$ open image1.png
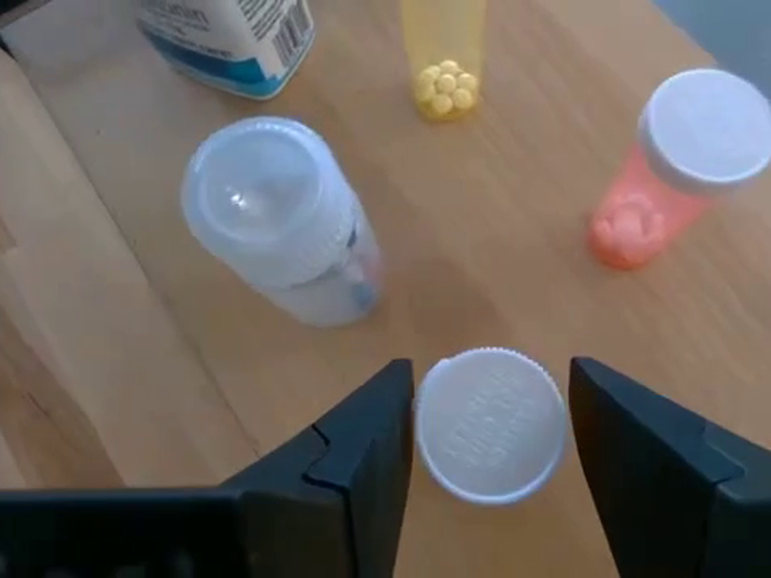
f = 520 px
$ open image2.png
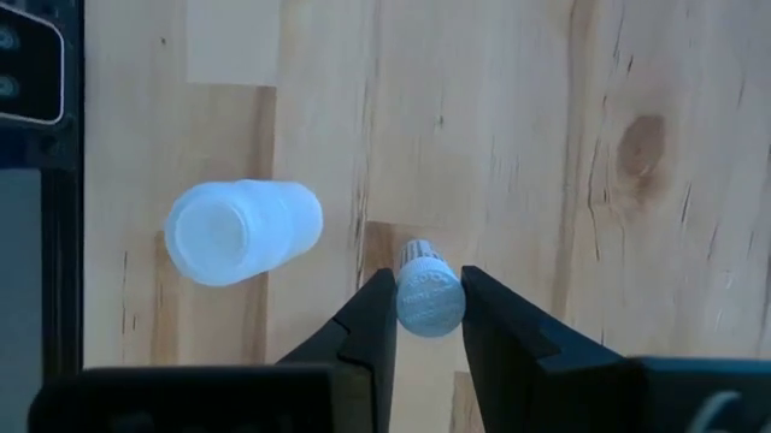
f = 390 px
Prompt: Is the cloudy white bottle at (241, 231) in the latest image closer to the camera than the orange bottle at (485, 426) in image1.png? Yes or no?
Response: no

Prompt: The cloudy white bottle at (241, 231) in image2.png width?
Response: approx. 0.030 m

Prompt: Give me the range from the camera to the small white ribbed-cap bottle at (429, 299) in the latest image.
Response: approx. 0.096 m

